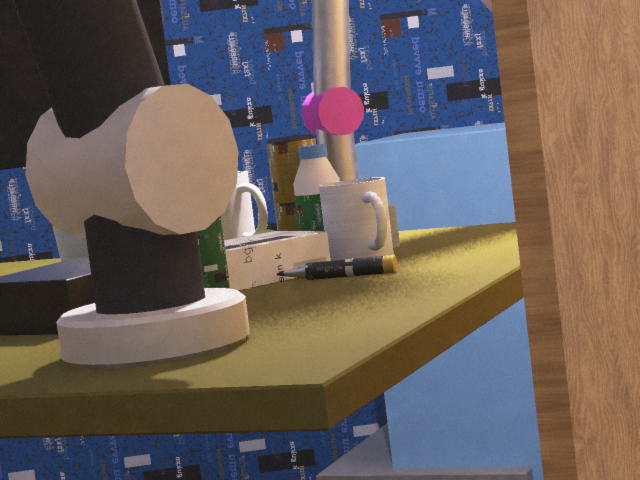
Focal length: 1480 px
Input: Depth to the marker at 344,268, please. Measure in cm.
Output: 140 centimeters.
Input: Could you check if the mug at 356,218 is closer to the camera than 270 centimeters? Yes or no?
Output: yes
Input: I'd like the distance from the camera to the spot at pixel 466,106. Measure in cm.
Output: The depth is 401 centimeters.
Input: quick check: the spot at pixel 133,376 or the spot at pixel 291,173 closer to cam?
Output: The spot at pixel 133,376, it seems.
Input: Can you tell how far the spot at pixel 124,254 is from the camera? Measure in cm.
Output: Approximately 108 centimeters.
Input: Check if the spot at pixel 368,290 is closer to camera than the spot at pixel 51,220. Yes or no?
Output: no
